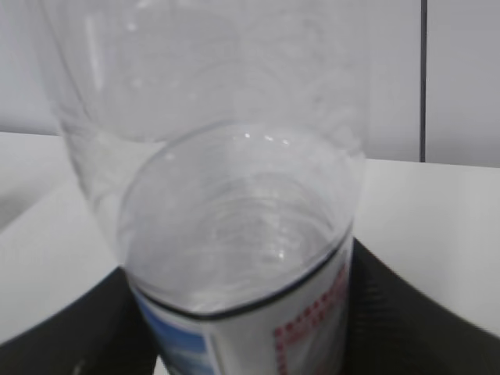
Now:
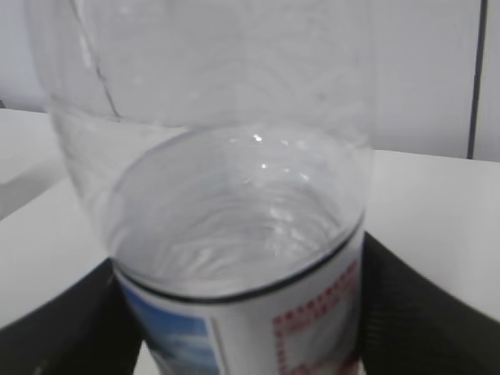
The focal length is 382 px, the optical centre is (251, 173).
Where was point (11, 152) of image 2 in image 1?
out of view
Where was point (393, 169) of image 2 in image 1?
[351, 178]
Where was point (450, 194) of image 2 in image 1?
[400, 200]
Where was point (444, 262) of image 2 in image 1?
[393, 262]
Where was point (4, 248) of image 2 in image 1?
out of view
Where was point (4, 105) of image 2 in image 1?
out of view
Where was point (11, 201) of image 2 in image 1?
out of view
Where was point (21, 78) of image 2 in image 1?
out of view
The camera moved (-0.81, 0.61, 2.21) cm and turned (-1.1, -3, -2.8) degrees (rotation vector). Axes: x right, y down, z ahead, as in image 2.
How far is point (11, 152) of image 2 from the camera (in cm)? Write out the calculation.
Same point in image 1: out of view, so can't triangulate
Estimated depth ≈ 46.1 cm
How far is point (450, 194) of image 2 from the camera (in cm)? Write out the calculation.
Same point in image 1: (400, 200)
Lens distortion: small
Without the rotation = (400, 200) rotated by (1.1, 3, 2.8) degrees = (422, 201)
Disparity in x = 422 - 450 = -28 px
Pixels from centre = 422 - 251 = 171 px
Depth = (focal length * move right - pixels from centre * move ahead) / disparity = (382 * (-0.81) - 171 * 2.21) / (-28) = (-309.42 - 377.91) / (-28) = -687.33 / (-28) = 24.5 cm
